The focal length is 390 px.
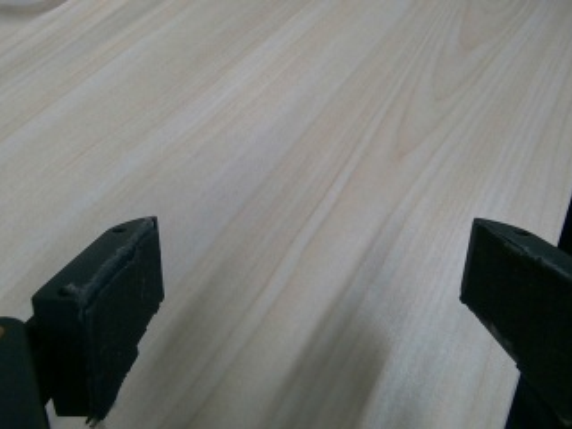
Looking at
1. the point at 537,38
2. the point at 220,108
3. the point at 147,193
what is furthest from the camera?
the point at 537,38

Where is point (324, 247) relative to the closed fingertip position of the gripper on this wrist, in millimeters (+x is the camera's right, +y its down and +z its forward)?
(6, 4, 23)

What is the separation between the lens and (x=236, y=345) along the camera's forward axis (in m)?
0.118

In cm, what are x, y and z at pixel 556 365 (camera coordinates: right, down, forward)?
(4.7, 2.6, 6.8)

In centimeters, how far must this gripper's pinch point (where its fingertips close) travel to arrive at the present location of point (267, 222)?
2.8

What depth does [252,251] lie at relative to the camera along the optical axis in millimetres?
132

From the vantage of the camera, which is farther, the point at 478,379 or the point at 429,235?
the point at 429,235

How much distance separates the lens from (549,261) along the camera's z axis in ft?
0.232

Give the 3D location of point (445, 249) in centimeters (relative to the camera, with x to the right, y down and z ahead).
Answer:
(5.9, 1.3, 14.3)

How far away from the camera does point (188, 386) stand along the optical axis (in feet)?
0.364

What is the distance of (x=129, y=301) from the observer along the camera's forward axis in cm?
7.5

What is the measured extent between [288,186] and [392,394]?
0.077 metres

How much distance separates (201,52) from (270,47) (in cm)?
3.2

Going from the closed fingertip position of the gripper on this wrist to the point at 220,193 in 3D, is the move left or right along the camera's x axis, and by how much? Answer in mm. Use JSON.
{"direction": "left", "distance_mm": 31}

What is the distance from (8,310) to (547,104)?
0.769 ft

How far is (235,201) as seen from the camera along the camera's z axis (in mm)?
139

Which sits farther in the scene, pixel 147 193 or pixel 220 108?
pixel 220 108

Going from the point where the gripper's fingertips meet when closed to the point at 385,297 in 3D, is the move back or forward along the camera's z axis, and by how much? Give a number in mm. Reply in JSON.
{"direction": "forward", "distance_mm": 18}

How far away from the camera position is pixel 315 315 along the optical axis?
0.411 feet

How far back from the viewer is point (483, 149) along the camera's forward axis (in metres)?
0.168

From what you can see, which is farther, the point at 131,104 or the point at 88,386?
the point at 131,104

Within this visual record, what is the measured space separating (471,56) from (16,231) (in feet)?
0.690

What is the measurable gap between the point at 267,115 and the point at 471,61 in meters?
0.110

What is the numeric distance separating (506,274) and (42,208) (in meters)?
0.136

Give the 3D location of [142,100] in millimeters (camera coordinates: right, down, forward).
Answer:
(-57, -45, 152)

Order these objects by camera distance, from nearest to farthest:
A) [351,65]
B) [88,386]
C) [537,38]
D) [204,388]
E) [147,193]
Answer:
[88,386]
[204,388]
[147,193]
[351,65]
[537,38]

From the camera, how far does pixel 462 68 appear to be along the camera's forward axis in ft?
0.620
